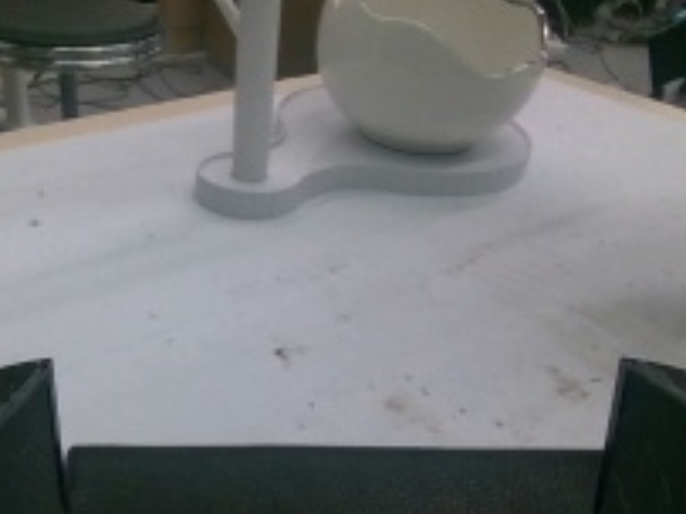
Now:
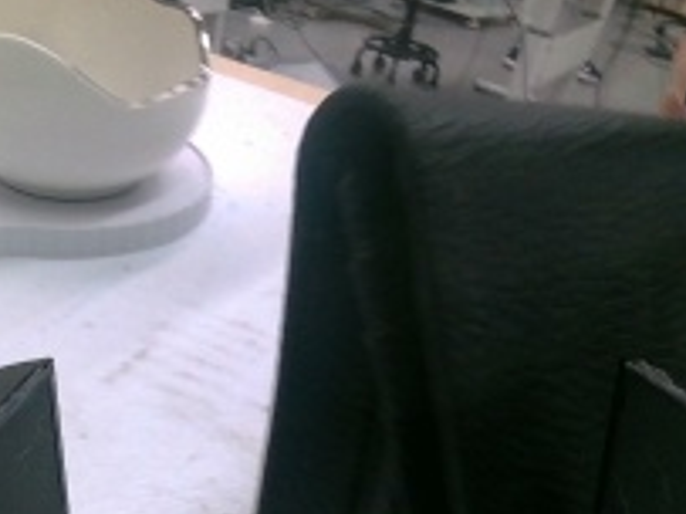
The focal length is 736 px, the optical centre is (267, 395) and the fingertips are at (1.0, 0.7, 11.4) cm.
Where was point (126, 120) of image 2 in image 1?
[482, 86]
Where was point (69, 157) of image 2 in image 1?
[429, 116]
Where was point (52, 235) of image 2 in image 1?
[406, 175]
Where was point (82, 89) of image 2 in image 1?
[453, 61]
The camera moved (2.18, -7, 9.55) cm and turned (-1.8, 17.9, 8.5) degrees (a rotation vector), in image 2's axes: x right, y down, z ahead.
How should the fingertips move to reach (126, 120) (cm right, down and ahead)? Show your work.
Same point in image 1: (482, 86)
Lens distortion: small
Without the rotation = (482, 86) rotated by (1.8, -17.9, -8.5) degrees = (200, 57)
Shift in x = 200 − 126 = 74 px
Pixels from centre = 200 − 267 = -67 px
Depth = (focal length × move right − pixels from centre × move ahead) / shift = (736 × 2.18 − (-67) × 9.55) / 74 = (1604.48 − (-639.85)) / 74 = 2244.33 / 74 = 30.3 cm
Right of the camera = (x − centre x) × depth / focal length = (126 − 267) × 30.3 / 736 = -5.8 cm
Down from the camera = (y − centre y) × depth / focal length = (120 − 395) × 30.3 / 736 = -11.3 cm
Offset = (right, down, depth) − fingertips = (-5.8, -11.3, 30.3) − (1.0, 0.7, 11.4) = (-6.8, -12.0, 18.9) cm
Between the fingers? no
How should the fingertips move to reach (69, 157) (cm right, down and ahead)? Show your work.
Same point in image 1: (429, 116)
Lens distortion: small
Without the rotation = (429, 116) rotated by (1.8, -17.9, -8.5) degrees = (153, 88)
Shift in x = 153 − 69 = 84 px
Pixels from centre = 153 − 267 = -114 px
Depth = (focal length × move right − pixels from centre × move ahead) / shift = (736 × 2.18 − (-114) × 9.55) / 84 = (1604.48 − (-1088.7)) / 84 = 2693.18 / 84 = 32.1 cm
Right of the camera = (x − centre x) × depth / focal length = (69 − 267) × 32.1 / 736 = -8.6 cm
Down from the camera = (y − centre y) × depth / focal length = (157 − 395) × 32.1 / 736 = -10.4 cm
Offset = (right, down, depth) − fingertips = (-8.6, -10.4, 32.1) − (1.0, 0.7, 11.4) = (-9.6, -11.1, 20.7) cm
Between the fingers? no
